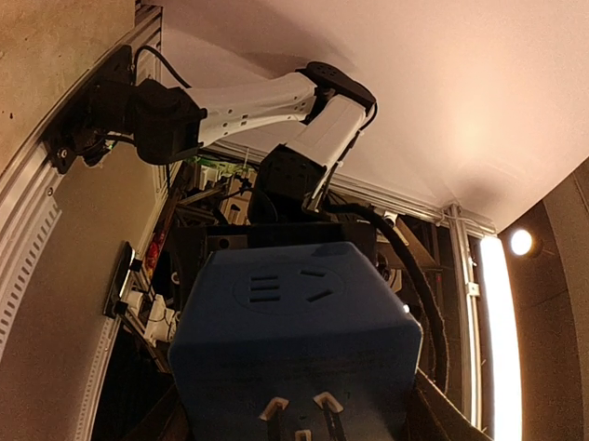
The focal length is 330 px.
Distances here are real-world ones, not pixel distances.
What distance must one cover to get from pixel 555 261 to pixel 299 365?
321.6cm

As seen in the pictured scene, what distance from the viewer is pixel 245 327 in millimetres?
70

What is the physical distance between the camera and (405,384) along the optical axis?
7.3 cm

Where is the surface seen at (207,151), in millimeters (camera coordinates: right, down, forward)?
(-187, -150, 684)

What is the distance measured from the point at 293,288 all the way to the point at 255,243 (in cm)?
10.1

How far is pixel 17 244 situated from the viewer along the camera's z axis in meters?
0.261

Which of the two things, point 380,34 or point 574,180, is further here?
point 574,180

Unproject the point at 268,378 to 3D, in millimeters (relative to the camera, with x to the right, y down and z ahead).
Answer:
(-6, 35, 67)

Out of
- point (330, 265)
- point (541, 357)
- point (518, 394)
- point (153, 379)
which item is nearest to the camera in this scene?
point (330, 265)

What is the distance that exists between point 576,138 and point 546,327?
252.4cm

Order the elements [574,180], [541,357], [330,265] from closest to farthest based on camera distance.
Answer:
[330,265], [574,180], [541,357]

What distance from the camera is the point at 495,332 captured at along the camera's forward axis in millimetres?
536

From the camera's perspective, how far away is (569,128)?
0.505 metres

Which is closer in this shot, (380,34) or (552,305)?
(380,34)

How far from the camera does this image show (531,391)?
2.015 m

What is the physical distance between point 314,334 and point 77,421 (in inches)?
27.55

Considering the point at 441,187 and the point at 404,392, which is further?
the point at 441,187

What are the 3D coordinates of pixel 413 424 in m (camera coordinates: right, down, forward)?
(0.031, 0.054, 0.071)

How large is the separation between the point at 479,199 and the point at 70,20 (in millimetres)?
868

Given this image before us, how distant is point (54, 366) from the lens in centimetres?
37.4

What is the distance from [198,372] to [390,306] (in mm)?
47

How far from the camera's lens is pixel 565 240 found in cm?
168.1

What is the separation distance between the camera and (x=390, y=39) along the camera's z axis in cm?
45.3
